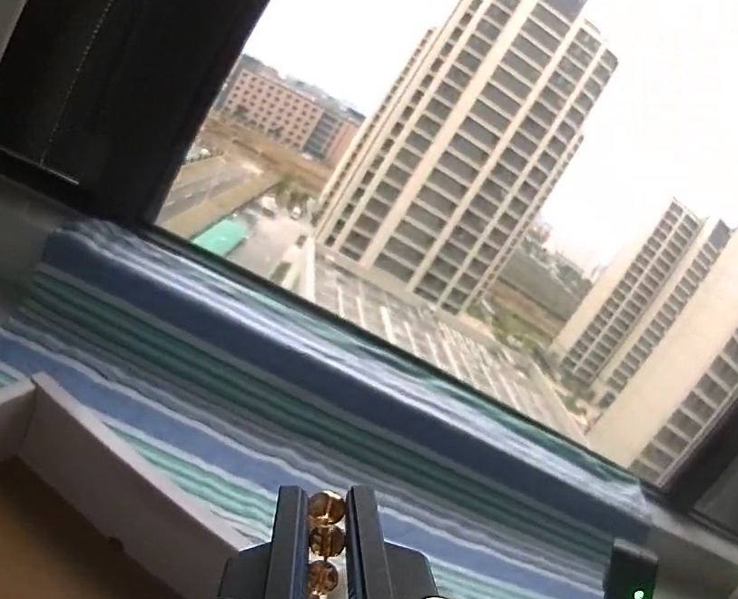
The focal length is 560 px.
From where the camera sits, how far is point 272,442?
74.4cm

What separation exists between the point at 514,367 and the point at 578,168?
0.38 m

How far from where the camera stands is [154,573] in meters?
0.44

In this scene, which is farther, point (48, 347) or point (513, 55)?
point (513, 55)

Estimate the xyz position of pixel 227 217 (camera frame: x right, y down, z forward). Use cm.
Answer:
(-22.1, -13.3, 86.1)

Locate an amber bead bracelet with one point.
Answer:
(324,537)

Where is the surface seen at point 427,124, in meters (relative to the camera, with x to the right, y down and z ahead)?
(0.092, -0.271, 0.837)

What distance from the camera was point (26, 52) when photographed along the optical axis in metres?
0.69

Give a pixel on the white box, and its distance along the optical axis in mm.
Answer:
(109, 454), 433 mm

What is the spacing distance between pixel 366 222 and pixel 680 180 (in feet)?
1.91

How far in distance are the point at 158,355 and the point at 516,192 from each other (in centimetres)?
61.1

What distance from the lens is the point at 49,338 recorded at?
65.1 cm

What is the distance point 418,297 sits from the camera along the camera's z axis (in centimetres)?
95.1

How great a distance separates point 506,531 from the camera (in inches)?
34.29

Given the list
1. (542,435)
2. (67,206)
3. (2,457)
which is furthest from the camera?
(542,435)

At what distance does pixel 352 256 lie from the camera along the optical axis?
0.91 meters

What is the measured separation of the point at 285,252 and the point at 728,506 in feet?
4.37

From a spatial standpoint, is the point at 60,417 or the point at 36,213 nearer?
the point at 60,417

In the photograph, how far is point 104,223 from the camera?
763 millimetres
